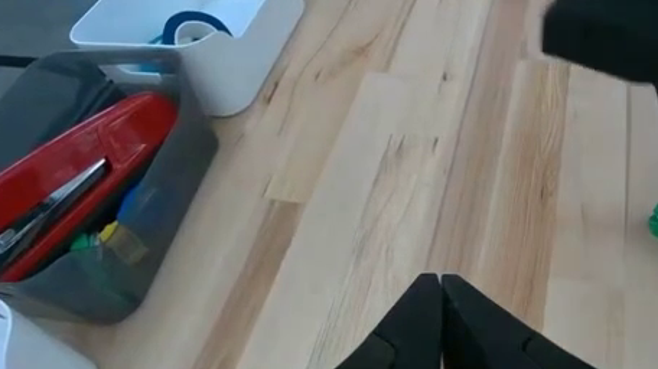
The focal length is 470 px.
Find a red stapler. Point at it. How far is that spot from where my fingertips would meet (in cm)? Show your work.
Where the fingertips would meet: at (441, 294), depth ~ 11.0 cm
Red stapler: at (15, 221), depth ~ 31.6 cm
Ahead = object depth - fingertip depth = 31.6 - 11.0 = 20.6 cm
Right of the fingertips ~ -27.2 cm
Down from the fingertips ~ -1.3 cm
Total distance = sqrt(ahead**2 + right**2 + down**2) = sqrt(20.6**2 + (-27.2)**2 + (-1.3)**2) = 34.1 cm
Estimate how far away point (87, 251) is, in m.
0.27
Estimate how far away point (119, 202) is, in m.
0.35
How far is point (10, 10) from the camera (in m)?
2.46
